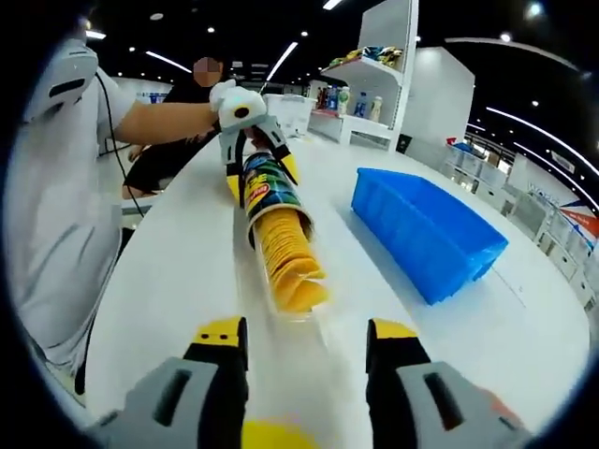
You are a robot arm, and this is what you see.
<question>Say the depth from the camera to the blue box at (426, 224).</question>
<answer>18.0 cm</answer>
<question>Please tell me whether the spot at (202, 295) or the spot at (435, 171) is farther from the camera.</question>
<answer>the spot at (435, 171)</answer>
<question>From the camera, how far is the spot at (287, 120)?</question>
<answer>99.8 cm</answer>
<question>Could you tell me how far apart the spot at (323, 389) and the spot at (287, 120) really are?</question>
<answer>114.8 cm</answer>
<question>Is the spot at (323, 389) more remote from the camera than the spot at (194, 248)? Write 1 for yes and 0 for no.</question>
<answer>0</answer>
